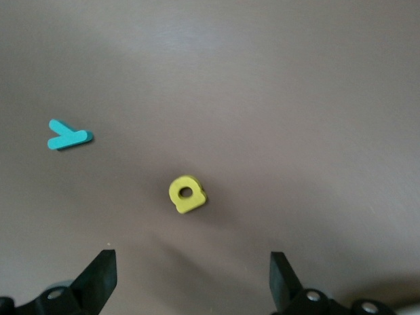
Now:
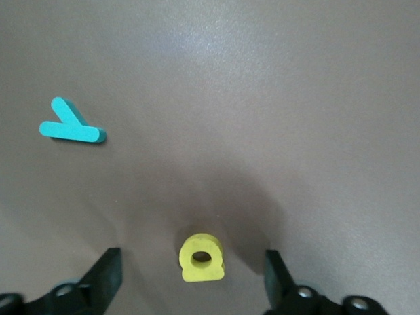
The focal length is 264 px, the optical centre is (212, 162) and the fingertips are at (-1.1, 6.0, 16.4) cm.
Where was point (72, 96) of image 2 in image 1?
[61, 115]
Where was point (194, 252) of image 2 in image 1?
[180, 189]
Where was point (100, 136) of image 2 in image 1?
[88, 135]
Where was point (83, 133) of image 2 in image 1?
[76, 137]
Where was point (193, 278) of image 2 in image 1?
[185, 208]
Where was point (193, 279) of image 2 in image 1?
[185, 209]
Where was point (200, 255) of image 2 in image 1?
[186, 192]
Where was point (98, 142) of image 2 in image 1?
[88, 141]
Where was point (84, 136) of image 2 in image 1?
[77, 139]
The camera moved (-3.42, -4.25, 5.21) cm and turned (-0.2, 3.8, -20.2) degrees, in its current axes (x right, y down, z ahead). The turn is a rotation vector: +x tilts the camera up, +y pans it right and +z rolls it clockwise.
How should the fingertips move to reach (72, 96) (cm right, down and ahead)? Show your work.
In image 1: (61, 115)
Lens distortion: small
Without the rotation = (61, 115) rotated by (0.2, -3.8, 20.2) degrees = (64, 58)
Disparity in y = 58 - 96 = -38 px
Pixels from centre = 58 - 162 = -104 px
Depth = (focal length * move down - pixels from centre * move ahead) / disparity = (264 * (-4.25) - (-104) * 5.21) / (-38) = (-1122 - (-541.84)) / (-38) = -580.16 / (-38) = 15.3 cm
Right of the camera = (x - centre x) * depth / focal length = (72 - 212) * 15.3 / 264 = -8.1 cm
Down from the camera = (y - centre y) * depth / focal length = (96 - 162) * 15.3 / 264 = -3.8 cm
Offset = (right, down, depth) - fingertips = (-8.1, -3.8, 15.3) - (-1.1, 6.0, 16.4) = (-7.0, -9.8, -1.1) cm
If I closed now, would that point be between the fingertips? no
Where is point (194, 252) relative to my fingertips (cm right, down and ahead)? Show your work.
In image 1: (180, 189)
Lens distortion: small
Without the rotation = (180, 189) rotated by (0.2, -3.8, 20.2) degrees = (155, 172)
Disparity in y = 172 - 252 = -80 px
Pixels from centre = 172 - 162 = 10 px
Depth = (focal length * move down - pixels from centre * move ahead) / disparity = (264 * (-4.25) - 10 * 5.21) / (-80) = (-1122 - 52.1) / (-80) = -1174.1 / (-80) = 14.7 cm
Right of the camera = (x - centre x) * depth / focal length = (194 - 212) * 14.7 / 264 = -1.0 cm
Down from the camera = (y - centre y) * depth / focal length = (252 - 162) * 14.7 / 264 = 5.0 cm
Offset = (right, down, depth) - fingertips = (-1.0, 5.0, 14.7) - (-1.1, 6.0, 16.4) = (0.1, -1.0, -1.7) cm
If I closed now, would that point be between the fingertips? maybe
